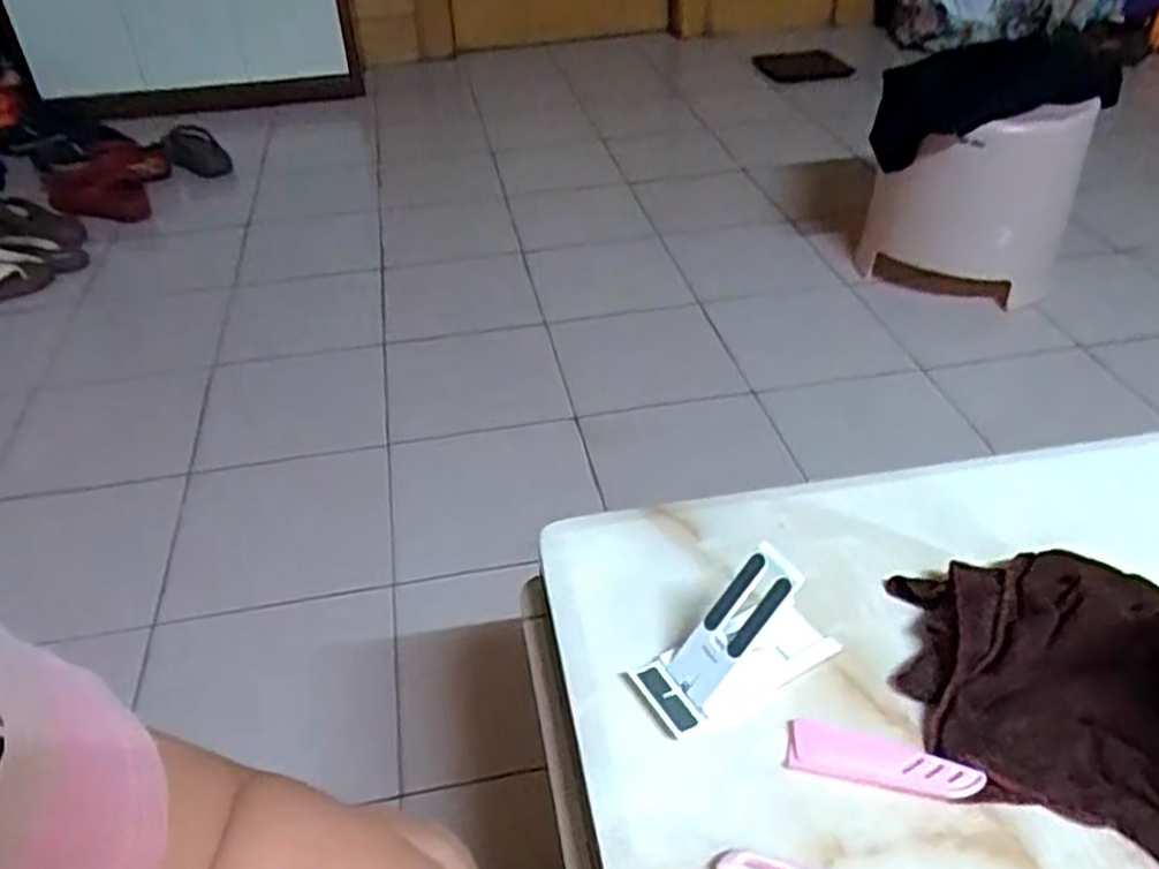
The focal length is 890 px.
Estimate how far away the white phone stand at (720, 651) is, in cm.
49.8
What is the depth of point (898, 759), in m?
0.463
